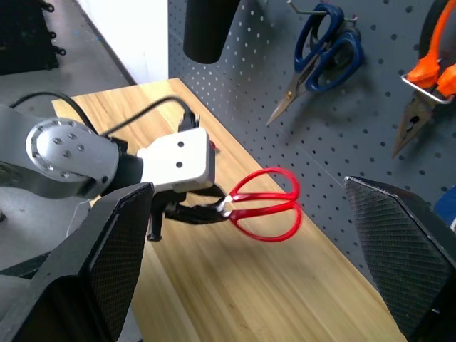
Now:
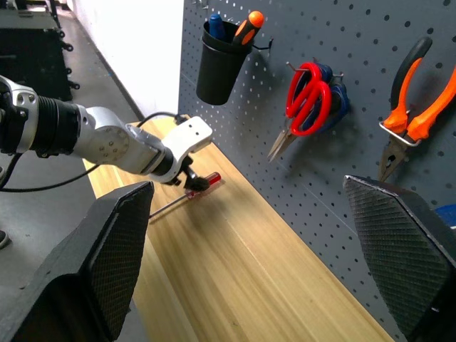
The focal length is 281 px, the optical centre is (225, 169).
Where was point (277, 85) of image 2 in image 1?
[276, 38]
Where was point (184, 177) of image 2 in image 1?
hidden
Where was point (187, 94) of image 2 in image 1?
[176, 54]
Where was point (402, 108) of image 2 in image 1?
[433, 56]
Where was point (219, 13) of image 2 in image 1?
out of view
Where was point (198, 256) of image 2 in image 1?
[191, 234]
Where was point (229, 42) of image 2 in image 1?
out of view
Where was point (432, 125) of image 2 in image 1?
out of view
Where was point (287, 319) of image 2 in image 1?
[288, 299]
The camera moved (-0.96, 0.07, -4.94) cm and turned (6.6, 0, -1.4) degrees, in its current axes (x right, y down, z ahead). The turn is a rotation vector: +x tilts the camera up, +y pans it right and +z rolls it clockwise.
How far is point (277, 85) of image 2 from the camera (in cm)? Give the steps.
Match in image 1: (276, 38)
Lens distortion: small
With the camera's turn undone = (276, 38) rotated by (-6.6, 0, 1.4) degrees = (276, 77)
Disparity in y = 77 - 85 = -8 px, too small to triangulate
Depth: about 46.3 cm
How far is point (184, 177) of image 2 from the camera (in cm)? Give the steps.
Match in image 1: hidden, so can't triangulate
Depth: about 55.0 cm
